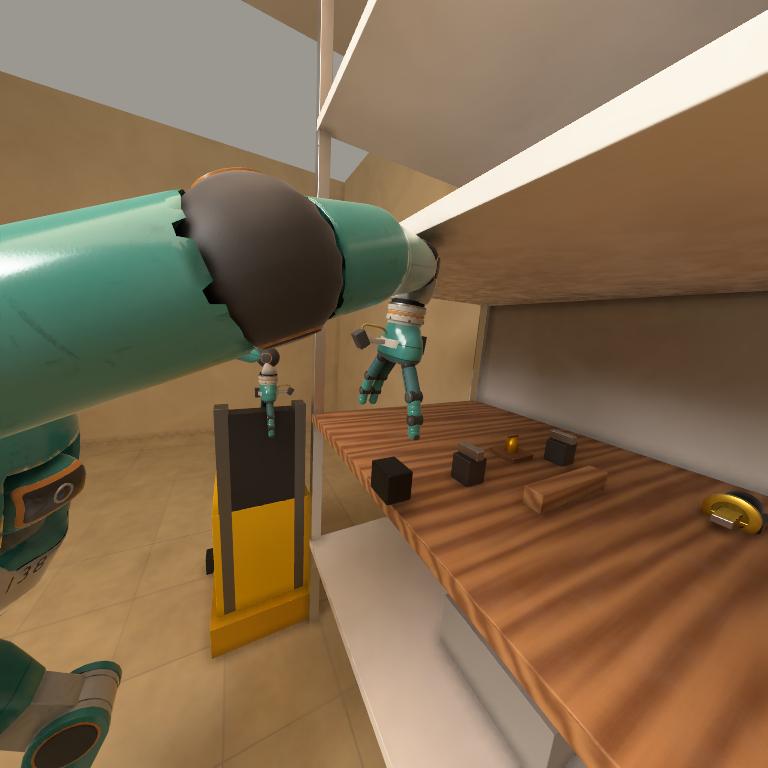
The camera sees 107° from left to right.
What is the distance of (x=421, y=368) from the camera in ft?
6.28

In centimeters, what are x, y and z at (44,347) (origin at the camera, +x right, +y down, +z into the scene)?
(-13.8, -1.5, 11.4)

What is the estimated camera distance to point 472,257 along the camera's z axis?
1.612ft

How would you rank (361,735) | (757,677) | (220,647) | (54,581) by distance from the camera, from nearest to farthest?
(757,677) → (361,735) → (220,647) → (54,581)

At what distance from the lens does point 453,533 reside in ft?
1.40

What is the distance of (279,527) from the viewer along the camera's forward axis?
1.03 metres

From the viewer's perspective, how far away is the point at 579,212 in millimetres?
296

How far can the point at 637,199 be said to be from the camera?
26.2 centimetres

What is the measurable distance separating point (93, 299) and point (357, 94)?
858 millimetres

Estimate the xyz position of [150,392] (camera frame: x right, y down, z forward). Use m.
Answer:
(-2.180, 0.079, 2.622)

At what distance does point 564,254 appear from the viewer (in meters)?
0.44

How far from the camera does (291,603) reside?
3.519 feet

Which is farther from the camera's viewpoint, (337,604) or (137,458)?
(137,458)

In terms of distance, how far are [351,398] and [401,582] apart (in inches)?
89.18

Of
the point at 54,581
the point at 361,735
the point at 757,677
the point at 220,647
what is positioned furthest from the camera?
the point at 54,581

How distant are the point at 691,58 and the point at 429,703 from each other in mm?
986

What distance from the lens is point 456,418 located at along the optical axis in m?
1.01

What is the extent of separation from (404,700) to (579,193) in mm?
941

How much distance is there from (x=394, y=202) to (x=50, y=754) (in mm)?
2700

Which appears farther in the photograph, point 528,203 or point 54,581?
point 54,581

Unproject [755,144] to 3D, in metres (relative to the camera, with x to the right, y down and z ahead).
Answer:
(0.243, -0.157, 0.184)

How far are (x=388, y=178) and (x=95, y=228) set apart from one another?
8.621ft
